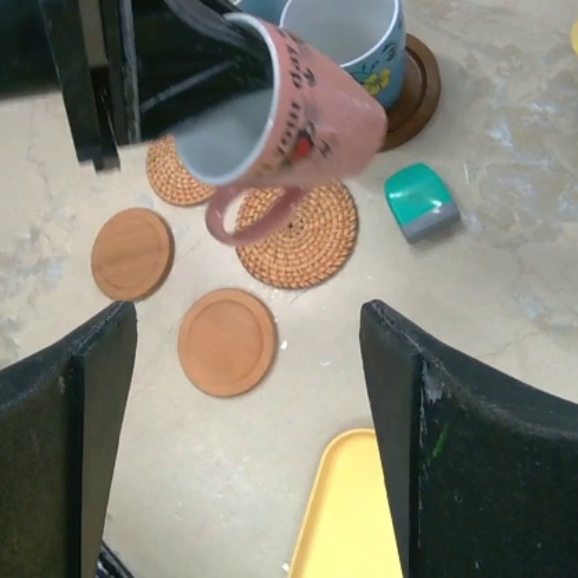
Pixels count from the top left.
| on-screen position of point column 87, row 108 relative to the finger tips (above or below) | above |
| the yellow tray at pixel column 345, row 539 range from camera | 390 mm |
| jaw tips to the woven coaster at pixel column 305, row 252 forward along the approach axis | 201 mm |
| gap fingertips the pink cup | 92 mm |
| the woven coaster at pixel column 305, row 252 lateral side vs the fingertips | right |
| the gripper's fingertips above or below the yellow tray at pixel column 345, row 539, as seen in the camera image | above |
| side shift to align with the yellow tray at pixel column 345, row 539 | right 69 mm |
